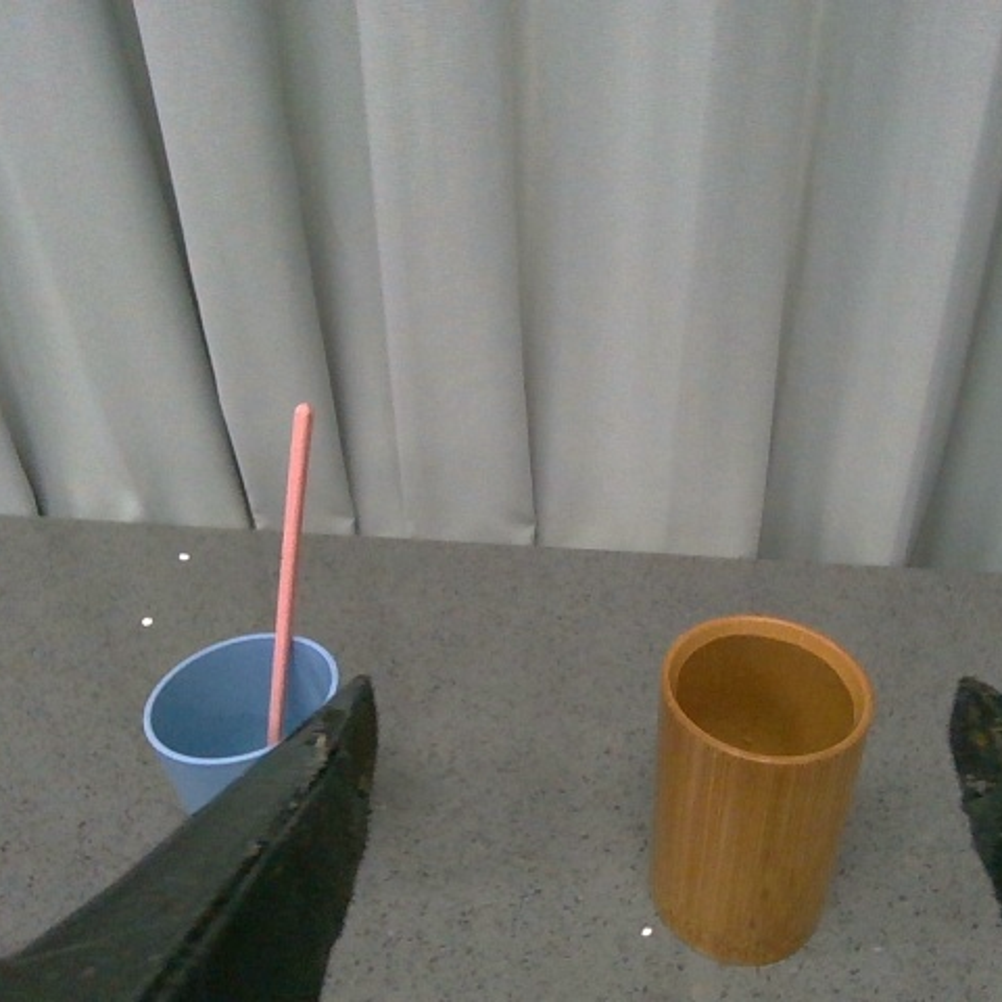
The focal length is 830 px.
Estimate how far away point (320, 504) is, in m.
0.642
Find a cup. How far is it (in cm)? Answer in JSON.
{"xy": [767, 704], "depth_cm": 36.8}
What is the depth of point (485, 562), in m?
0.618
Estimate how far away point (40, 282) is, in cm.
58.5
